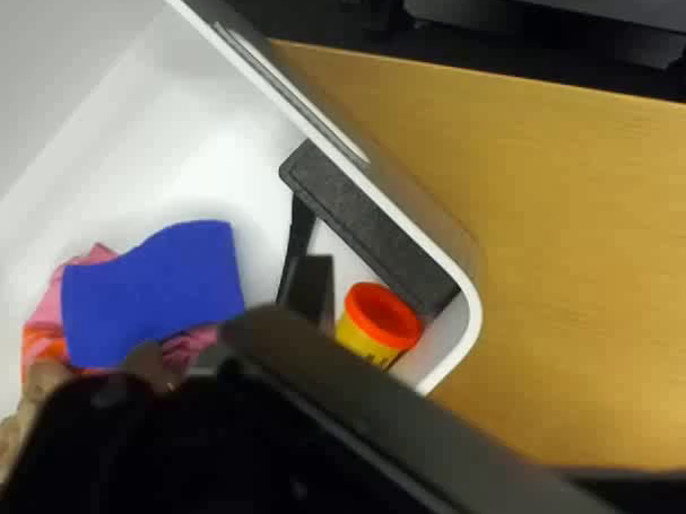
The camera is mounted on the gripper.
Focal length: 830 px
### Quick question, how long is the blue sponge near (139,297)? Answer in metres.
approximately 0.113 m

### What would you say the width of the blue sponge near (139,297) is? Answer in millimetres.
approximately 59 mm

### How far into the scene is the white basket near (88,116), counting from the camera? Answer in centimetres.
approximately 55.9 cm

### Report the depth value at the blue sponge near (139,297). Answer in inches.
approximately 20.5 in

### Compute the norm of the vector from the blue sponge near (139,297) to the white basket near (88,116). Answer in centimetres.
approximately 13.1 cm

